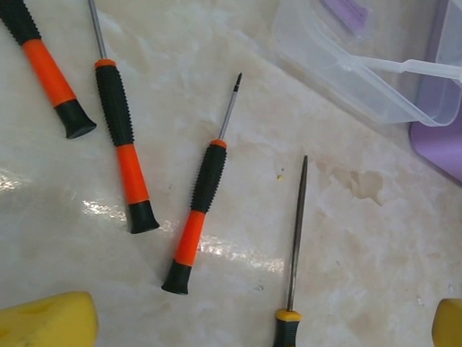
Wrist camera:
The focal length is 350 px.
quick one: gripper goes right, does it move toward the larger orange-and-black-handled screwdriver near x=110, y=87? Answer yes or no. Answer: no
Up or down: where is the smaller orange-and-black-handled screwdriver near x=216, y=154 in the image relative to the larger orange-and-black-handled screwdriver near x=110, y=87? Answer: down
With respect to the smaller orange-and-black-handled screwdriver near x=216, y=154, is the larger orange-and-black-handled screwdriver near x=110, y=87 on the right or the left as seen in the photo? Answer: left
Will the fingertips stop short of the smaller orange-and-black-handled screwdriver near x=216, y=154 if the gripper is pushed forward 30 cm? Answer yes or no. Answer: no
